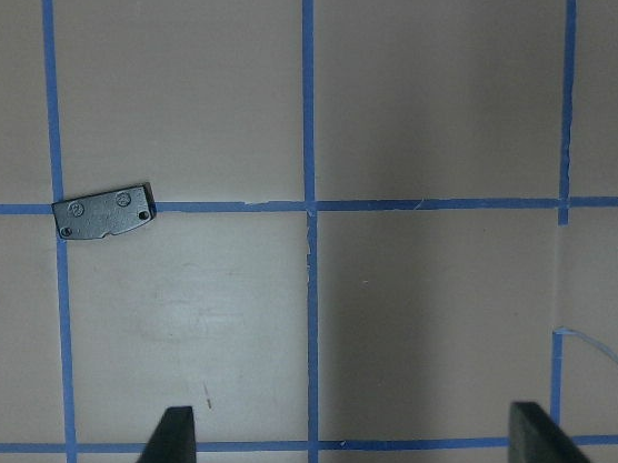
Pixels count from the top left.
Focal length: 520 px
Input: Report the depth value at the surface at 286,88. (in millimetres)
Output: 480 mm
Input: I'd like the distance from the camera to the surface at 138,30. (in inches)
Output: 18.7 in
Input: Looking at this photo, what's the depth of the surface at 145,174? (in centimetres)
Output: 48.7 cm
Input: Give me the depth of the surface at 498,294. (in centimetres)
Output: 50.2 cm
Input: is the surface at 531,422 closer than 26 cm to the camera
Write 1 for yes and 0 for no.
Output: 1
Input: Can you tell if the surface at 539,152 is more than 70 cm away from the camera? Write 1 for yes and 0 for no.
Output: 0
